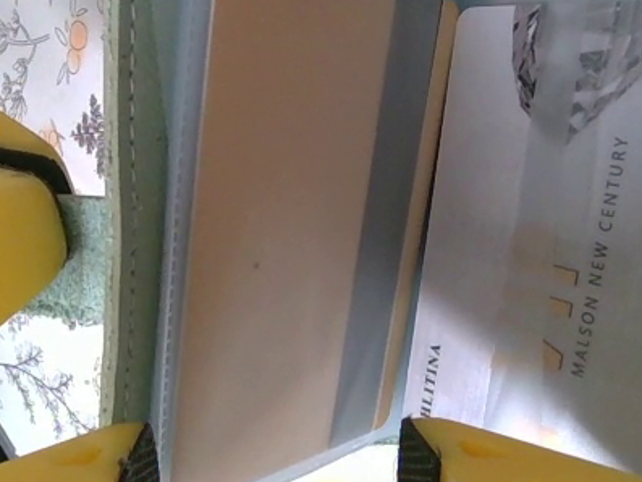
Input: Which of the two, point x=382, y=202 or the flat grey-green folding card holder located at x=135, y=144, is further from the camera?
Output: Point x=382, y=202 lies farther out.
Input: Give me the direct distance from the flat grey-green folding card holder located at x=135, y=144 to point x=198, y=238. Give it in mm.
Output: Around 17 mm, point to point.
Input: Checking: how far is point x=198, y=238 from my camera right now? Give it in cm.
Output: Looks like 8.9 cm.
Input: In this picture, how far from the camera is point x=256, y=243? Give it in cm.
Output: About 9.7 cm.
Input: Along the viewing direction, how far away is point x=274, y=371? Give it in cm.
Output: Estimated at 10.7 cm.
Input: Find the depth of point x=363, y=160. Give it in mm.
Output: 111 mm.
